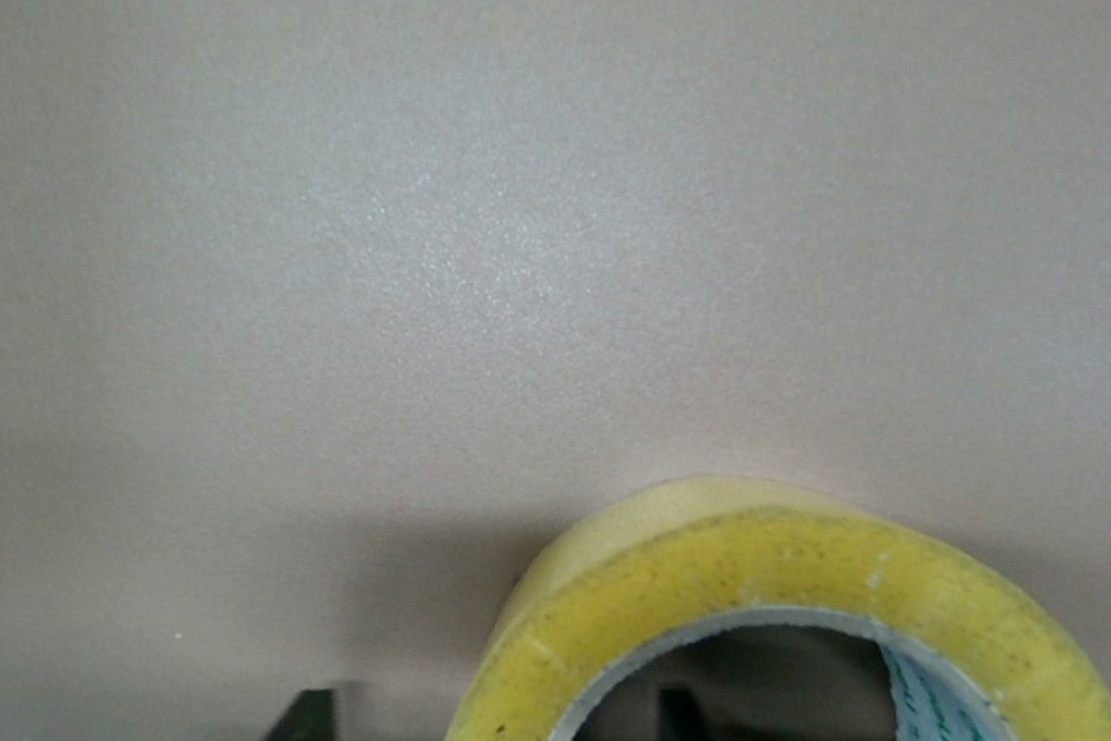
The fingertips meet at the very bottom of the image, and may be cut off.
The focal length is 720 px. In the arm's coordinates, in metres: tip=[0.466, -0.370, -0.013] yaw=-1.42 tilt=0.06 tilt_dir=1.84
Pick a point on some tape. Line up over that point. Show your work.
Tape: pixel (775, 550)
Spot straight below the gripper: (496, 718)
Gap right in the picture: about 0.048 m
Gap up in the picture: about 0.052 m
Picture right, in the arm's axes = (cos(yaw), sin(yaw)) = (cos(-1.42), sin(-1.42)) = (0.150, -0.989)
Picture up, in the arm's axes = (-sin(yaw), cos(yaw)) = (0.989, 0.150)
Move = gap right * picture right + gap up * picture up = 0.048 * (0.150, -0.989) + 0.052 * (0.989, 0.150) = (0.059, -0.040) m
Target = tip + move = (0.466, -0.370) + (0.059, -0.040) = (0.525, -0.410) m
Length of the move = sqrt(0.059^2 + (-0.040)^2) = 0.071 m
Lined up to begin with (within 0.02 m)? 0.071 >= 0.02, so no
